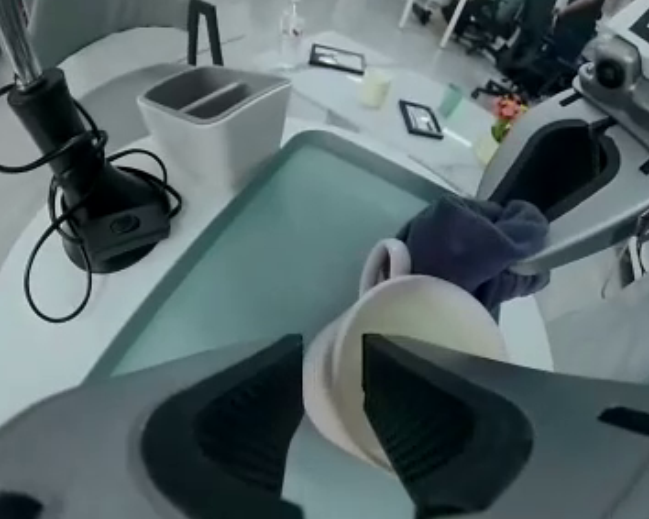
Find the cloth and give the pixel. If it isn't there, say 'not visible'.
(477, 246)
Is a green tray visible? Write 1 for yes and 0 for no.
1
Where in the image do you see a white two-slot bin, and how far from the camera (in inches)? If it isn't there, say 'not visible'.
(215, 121), 6 in
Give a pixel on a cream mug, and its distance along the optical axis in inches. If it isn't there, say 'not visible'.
(433, 314), 5 in
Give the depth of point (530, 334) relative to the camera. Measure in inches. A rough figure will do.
about 9 in
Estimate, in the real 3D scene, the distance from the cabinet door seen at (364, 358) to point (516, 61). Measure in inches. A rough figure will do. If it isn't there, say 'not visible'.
not visible
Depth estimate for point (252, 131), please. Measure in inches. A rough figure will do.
about 7 in
